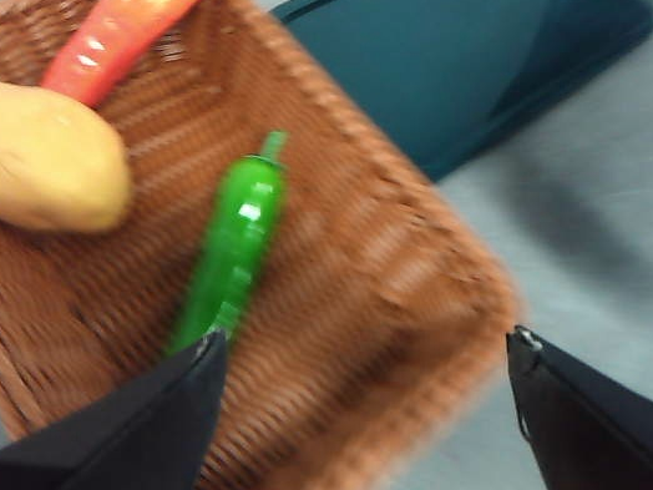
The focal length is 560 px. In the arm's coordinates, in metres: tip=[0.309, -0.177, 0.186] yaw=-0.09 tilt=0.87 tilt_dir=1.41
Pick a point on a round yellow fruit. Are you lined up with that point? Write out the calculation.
Round yellow fruit: pixel (38, 168)
Going straight down, the gripper lands at: (352, 447)
Error right in the image ~ -0.144 m
Error up in the image ~ 0.120 m
Image right, in the arm's axes = (cos(yaw), sin(yaw)) = (cos(-0.09), sin(-0.09)) = (0.996, -0.090)
Image up, in the arm's axes = (-sin(yaw), cos(yaw)) = (0.090, 0.996)
Move = error right * image right + error up * image up = -0.144 * (0.996, -0.090) + 0.120 * (0.090, 0.996) = (-0.133, 0.132) m
New position = tip + move = (0.309, -0.177) + (-0.133, 0.132) = (0.176, -0.045) m
Length of the move = sqrt((-0.133)**2 + 0.132**2) = 0.187 m
Lined up (within 0.02 m)? 0.187 >= 0.02, so no
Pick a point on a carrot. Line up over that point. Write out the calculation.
Carrot: pixel (125, 14)
Going straight down, the gripper lands at: (352, 447)
Error right in the image ~ -0.124 m
Error up in the image ~ 0.220 m
Image right, in the arm's axes = (cos(yaw), sin(yaw)) = (cos(-0.09), sin(-0.09)) = (0.996, -0.090)
Image up, in the arm's axes = (-sin(yaw), cos(yaw)) = (0.090, 0.996)
Move = error right * image right + error up * image up = -0.124 * (0.996, -0.090) + 0.220 * (0.090, 0.996) = (-0.104, 0.230) m
New position = tip + move = (0.309, -0.177) + (-0.104, 0.230) = (0.205, 0.053) m
Length of the move = sqrt((-0.104)**2 + 0.230**2) = 0.252 m
Lined up already (within 0.02 m)? 0.252 >= 0.02, so no
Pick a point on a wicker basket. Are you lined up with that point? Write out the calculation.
Wicker basket: pixel (373, 243)
Going straight down, the gripper lands at: (352, 447)
Error right in the image ~ 0.012 m
Error up in the image ~ 0.105 m
Image right, in the arm's axes = (cos(yaw), sin(yaw)) = (cos(-0.09), sin(-0.09)) = (0.996, -0.090)
Image up, in the arm's axes = (-sin(yaw), cos(yaw)) = (0.090, 0.996)
Move = error right * image right + error up * image up = 0.012 * (0.996, -0.090) + 0.105 * (0.090, 0.996) = (0.021, 0.103) m
New position = tip + move = (0.309, -0.177) + (0.021, 0.103) = (0.330, -0.074) m
Length of the move = sqrt(0.021**2 + 0.103**2) = 0.105 m
Lined up (within 0.02 m)? 0.105 >= 0.02, so no
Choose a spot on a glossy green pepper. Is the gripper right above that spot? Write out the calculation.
Glossy green pepper: pixel (229, 252)
Going straight down, the gripper lands at: (352, 447)
Error right in the image ~ -0.058 m
Error up in the image ~ 0.091 m
Image right, in the arm's axes = (cos(yaw), sin(yaw)) = (cos(-0.09), sin(-0.09)) = (0.996, -0.090)
Image up, in the arm's axes = (-sin(yaw), cos(yaw)) = (0.090, 0.996)
Move = error right * image right + error up * image up = -0.058 * (0.996, -0.090) + 0.091 * (0.090, 0.996) = (-0.050, 0.096) m
New position = tip + move = (0.309, -0.177) + (-0.050, 0.096) = (0.259, -0.081) m
Length of the move = sqrt((-0.050)**2 + 0.096**2) = 0.108 m
Lined up (within 0.02 m)? 0.108 >= 0.02, so no
